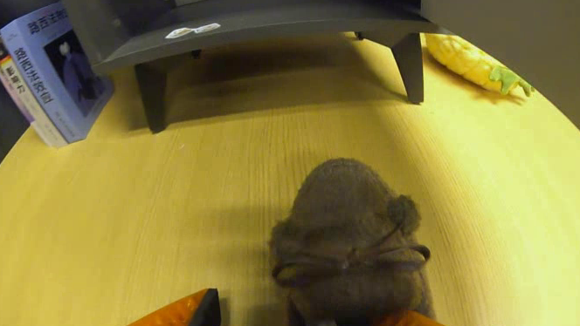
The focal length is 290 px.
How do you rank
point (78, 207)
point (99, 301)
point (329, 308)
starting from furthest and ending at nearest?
point (78, 207)
point (99, 301)
point (329, 308)

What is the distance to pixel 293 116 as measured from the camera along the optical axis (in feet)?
1.02

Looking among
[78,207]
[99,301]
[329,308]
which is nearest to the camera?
[329,308]

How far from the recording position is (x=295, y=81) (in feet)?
1.21

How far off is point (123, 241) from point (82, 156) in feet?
0.65

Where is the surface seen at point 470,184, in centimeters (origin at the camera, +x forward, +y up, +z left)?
(21.3, -1.9, -15.7)

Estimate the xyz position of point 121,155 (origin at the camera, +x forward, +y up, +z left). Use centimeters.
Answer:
(30.5, 1.2, 20.3)

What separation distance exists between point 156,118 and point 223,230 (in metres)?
0.20

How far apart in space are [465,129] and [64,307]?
44.4cm

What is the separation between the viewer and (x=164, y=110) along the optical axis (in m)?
0.36

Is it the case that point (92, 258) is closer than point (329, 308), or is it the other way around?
point (329, 308)

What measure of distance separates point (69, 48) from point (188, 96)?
0.22 metres

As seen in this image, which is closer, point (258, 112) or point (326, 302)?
point (326, 302)

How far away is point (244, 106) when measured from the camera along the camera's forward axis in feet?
1.11

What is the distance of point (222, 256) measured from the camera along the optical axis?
198 millimetres

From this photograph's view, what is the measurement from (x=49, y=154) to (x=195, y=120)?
27.6cm

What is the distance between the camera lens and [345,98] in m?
0.32

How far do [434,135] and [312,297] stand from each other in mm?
223

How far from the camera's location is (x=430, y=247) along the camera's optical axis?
17.9 centimetres

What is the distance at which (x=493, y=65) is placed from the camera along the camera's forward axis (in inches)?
11.03

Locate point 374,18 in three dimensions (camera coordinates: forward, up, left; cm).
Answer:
(21.6, 14.7, -7.6)

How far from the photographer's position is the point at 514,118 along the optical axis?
0.876ft
